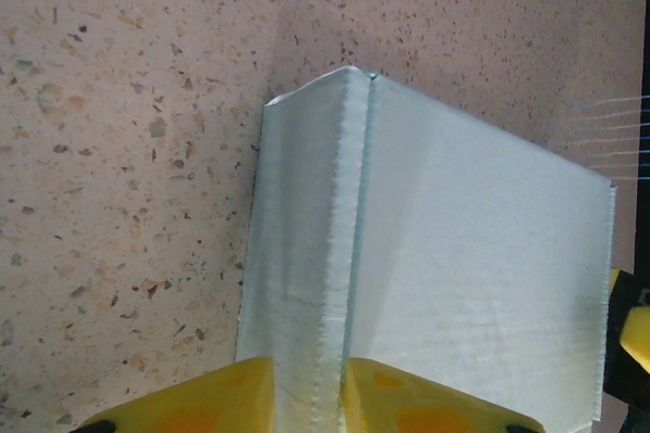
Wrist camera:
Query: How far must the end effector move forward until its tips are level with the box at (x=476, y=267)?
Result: About 0.039 m along the axis.
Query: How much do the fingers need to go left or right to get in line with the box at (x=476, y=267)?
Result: Close to 0.050 m to the right.
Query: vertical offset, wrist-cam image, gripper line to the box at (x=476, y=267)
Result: 0.004 m up in the tool frame.
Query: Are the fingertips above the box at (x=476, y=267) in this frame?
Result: No.
